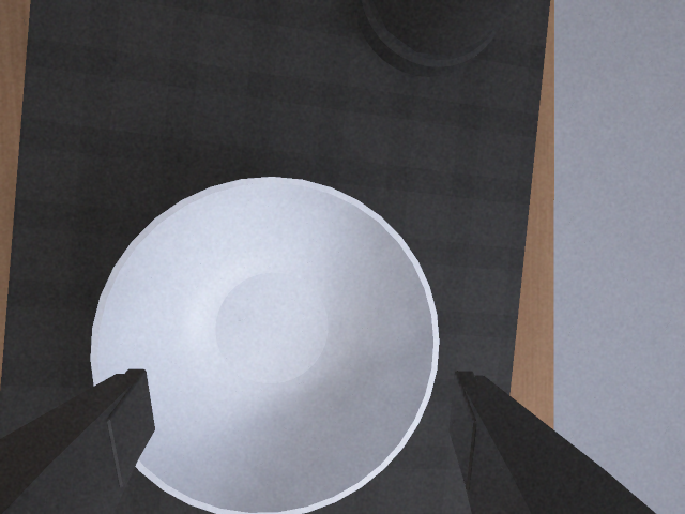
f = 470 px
Prompt: what's the real distance the surface at [106, 267] to the bowl at [270, 345]
No need to be exact.
Response: approx. 0.10 m

Prompt: Which is closer: the bowl at [270, 345], the surface at [558, 185]?
Response: the bowl at [270, 345]

Prompt: Is the surface at [106, 267] further back in the scene than the surface at [552, 322]? (Y/N)
Response: N

Prompt: What distance is the surface at [468, 332] from the camera at? No need to be exact.
Response: approx. 0.31 m

Prompt: Find the distance between the surface at [314, 138] and the camera. No need to be exact.
Response: approx. 0.28 m

Prompt: Estimate the distance that separates the surface at [314, 138] and the surface at [651, 174]. No need to be exact.
Response: approx. 1.15 m

Prompt: How far is the surface at [552, 322] from the surface at [3, 220]? No need to be exact.
Response: approx. 0.34 m

